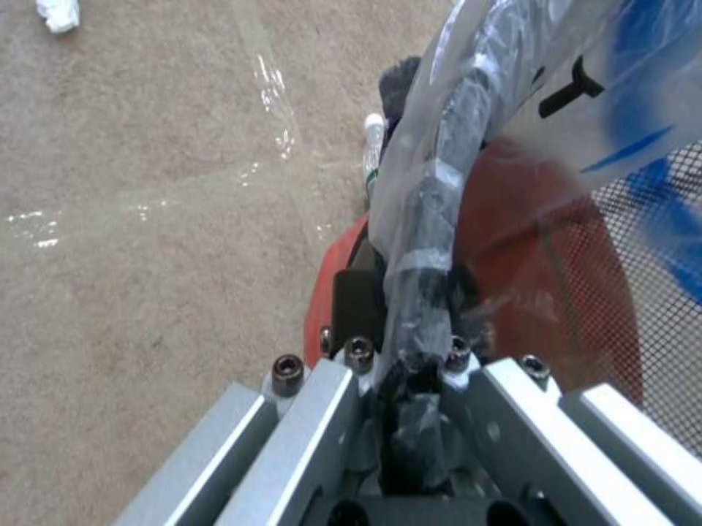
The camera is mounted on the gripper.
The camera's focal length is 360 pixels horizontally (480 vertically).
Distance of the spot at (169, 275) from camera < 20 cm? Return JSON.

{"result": false}

